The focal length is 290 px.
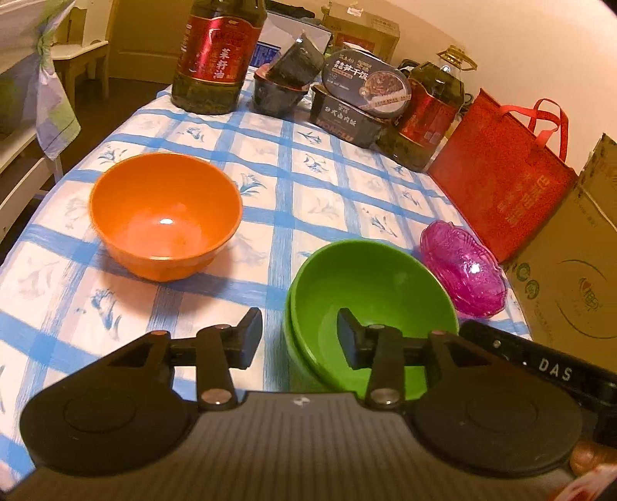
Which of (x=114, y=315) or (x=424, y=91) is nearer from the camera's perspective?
(x=114, y=315)

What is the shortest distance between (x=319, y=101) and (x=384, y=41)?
1074mm

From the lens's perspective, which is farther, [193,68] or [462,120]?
[462,120]

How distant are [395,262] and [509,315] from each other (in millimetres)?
372

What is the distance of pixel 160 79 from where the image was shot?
158.2 centimetres

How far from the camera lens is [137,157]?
0.26 m

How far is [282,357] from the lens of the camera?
258 millimetres

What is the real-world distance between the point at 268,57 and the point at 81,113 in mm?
1149

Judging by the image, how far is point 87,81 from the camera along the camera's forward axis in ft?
4.49

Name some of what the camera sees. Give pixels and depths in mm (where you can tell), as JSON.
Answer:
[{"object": "green bowl", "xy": [369, 285], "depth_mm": 263}, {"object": "orange bowl", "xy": [163, 213], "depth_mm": 297}, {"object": "cardboard box", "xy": [570, 269]}]

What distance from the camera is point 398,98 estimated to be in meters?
0.56

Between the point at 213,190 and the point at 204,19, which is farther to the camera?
the point at 204,19

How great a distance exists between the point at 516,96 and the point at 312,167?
1.41 m

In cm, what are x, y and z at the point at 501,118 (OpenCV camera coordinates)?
(45.2, -28.1, 48.6)

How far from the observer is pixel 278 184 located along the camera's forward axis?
43.6 cm

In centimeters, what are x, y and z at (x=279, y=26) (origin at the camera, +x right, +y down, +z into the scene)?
(-7.3, -75.0, 78.1)

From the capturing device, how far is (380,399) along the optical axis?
0.06 metres

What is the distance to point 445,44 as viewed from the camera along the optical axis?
136.0cm
